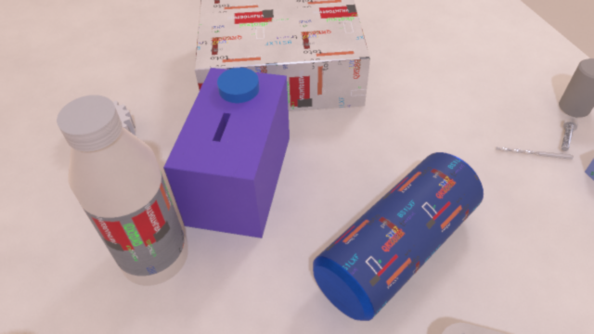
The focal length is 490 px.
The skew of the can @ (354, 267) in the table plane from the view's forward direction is 47 degrees.
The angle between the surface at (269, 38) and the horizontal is 0 degrees.
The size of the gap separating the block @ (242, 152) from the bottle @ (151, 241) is 0.6cm.
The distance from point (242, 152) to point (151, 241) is 8.4cm.
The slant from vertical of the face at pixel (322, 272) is 1 degree.
